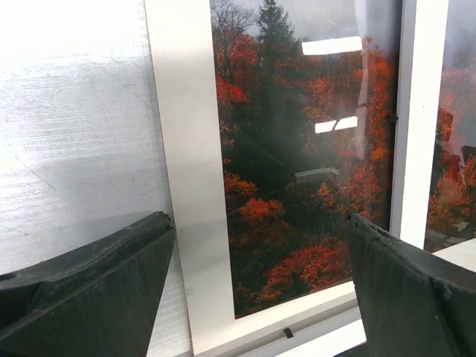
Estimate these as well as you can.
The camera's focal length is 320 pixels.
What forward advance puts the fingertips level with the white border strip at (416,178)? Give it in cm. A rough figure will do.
Looks like 5 cm.
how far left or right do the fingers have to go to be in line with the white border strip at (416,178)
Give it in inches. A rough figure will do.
Looks like 4 in right.
